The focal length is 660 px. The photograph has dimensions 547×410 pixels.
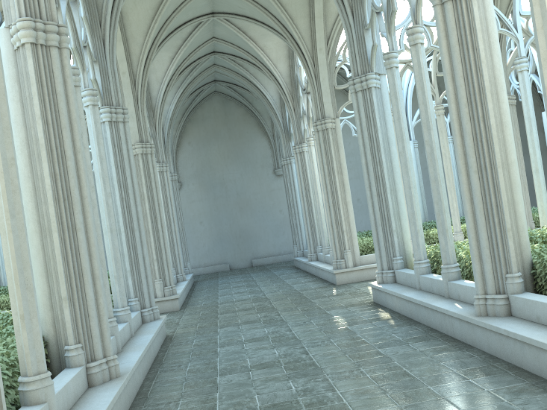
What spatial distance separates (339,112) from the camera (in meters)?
16.6

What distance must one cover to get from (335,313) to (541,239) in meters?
3.67

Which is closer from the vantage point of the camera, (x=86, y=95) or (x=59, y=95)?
(x=59, y=95)

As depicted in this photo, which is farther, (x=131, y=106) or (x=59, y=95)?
(x=131, y=106)

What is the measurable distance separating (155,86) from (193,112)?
28.3 feet

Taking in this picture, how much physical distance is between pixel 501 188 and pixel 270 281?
44.1 feet

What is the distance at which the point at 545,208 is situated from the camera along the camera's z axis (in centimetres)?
1204

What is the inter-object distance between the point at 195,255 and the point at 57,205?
873 inches

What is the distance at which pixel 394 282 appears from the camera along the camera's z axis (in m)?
11.5

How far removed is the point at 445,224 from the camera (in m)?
8.85

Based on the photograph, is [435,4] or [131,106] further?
[131,106]

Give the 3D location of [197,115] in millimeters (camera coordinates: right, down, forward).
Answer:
(-3303, -3871, 28915)

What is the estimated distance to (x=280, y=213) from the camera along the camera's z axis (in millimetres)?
29027

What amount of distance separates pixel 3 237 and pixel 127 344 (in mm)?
4176

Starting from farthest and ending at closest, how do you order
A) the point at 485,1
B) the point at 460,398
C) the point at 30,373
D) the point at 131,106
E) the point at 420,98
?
the point at 131,106 > the point at 420,98 > the point at 485,1 > the point at 460,398 > the point at 30,373

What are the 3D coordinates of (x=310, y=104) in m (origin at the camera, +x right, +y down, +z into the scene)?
(1.04, -2.80, 18.48)

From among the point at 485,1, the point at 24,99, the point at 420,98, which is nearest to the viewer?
the point at 24,99

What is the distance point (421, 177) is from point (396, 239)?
47.0ft

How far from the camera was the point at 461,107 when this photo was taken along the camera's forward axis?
7.19 metres

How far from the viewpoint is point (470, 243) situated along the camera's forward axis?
724cm

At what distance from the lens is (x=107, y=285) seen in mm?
8530

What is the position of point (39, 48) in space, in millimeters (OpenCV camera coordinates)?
(-2342, -1570, 6701)

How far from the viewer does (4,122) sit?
524 centimetres
